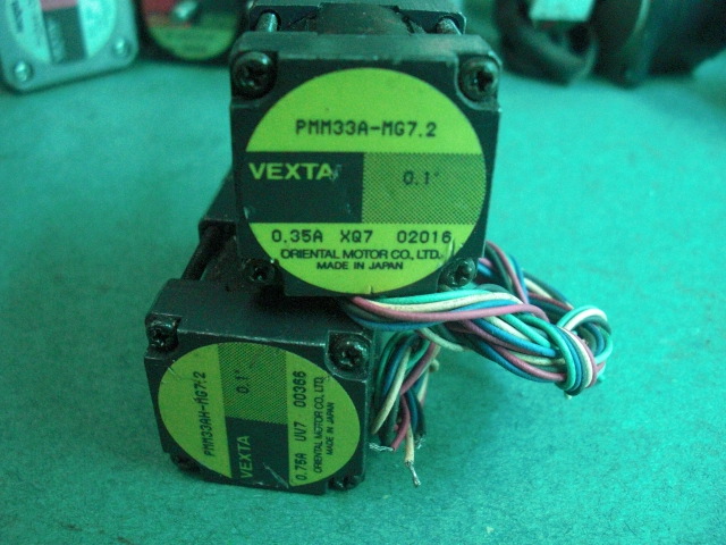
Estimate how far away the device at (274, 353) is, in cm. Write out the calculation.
Opposite edges: (230, 176), (230, 483)
Actual size ≈ 4.9 cm
Size in the image = 483 - 176 = 307 px
Focal length ≈ 750 px
Distance from the camera = focal length * actual size / size in the image = 750 * 4.9 / 307 = 12.0 cm
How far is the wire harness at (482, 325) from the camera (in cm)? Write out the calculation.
Opposite edges: (370, 445), (605, 313)
Actual size ≈ 4.0 cm
Size in the image = sqrt((605 - 370)^2 + (445 - 313)^2) = 270 px
Distance from the camera = focal length * actual size / size in the image = 750 * 4.0 / 270 = 11.1 cm
